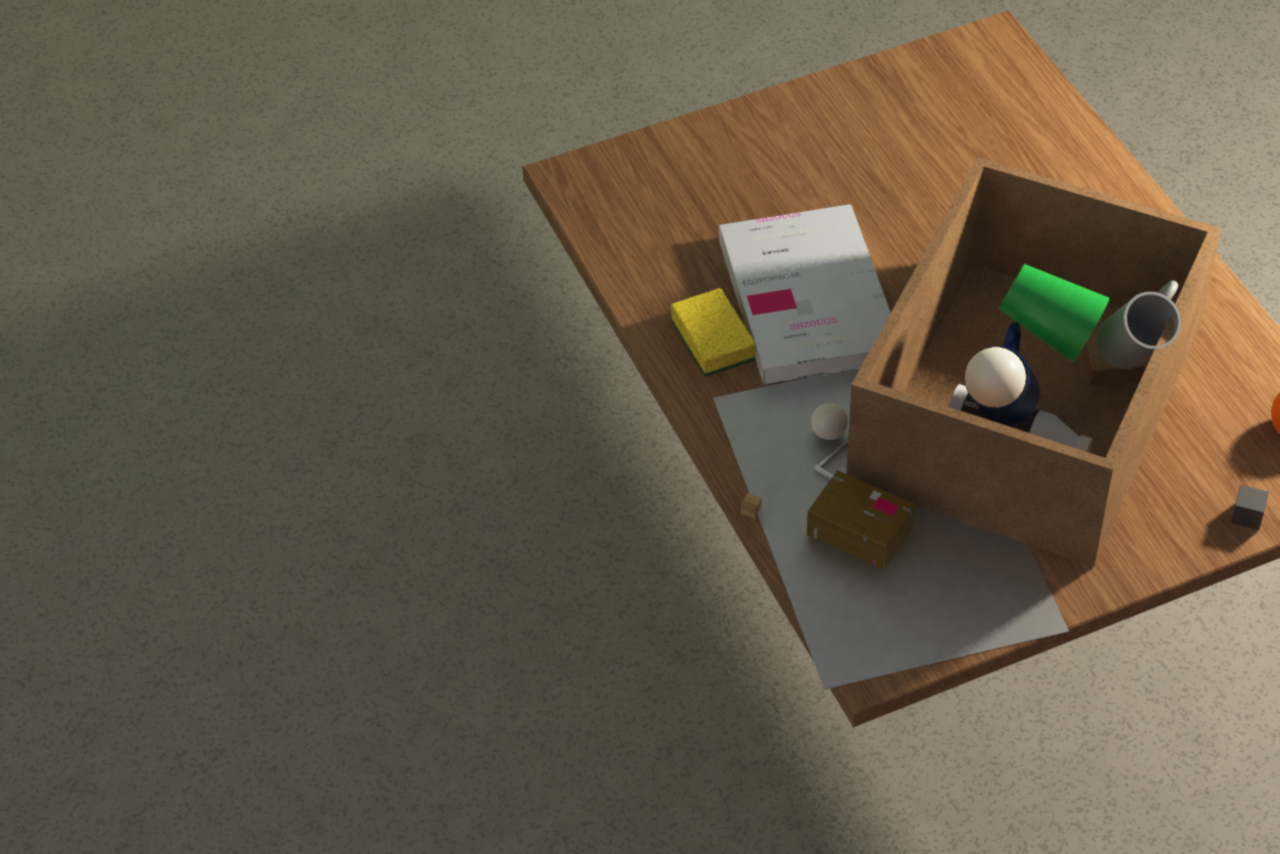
- How much is the width of the sponge at 713,332? Tell me briefly.
- Just about 0.08 meters.
- Check whether the cup at 1054,310 measures more than 0.03 meters from side to side. Answer yes or no.
- yes
- need width of the book at 805,291
Answer in a sentence.
- I'd put it at 0.18 meters.
- real length of the cup at 1054,310? Tell me briefly.
- Roughly 0.10 meters at its longest.
